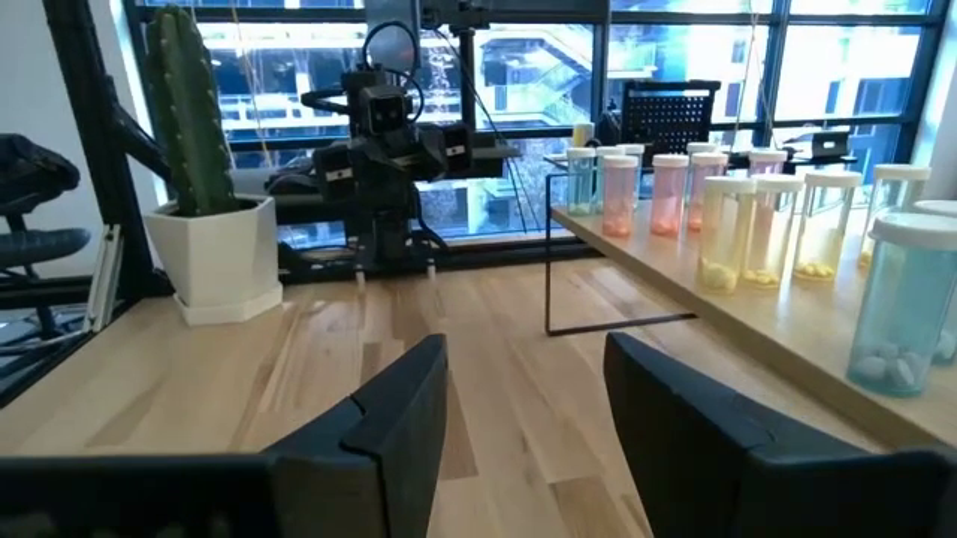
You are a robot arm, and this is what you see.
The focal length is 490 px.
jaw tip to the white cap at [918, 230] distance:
170 millimetres
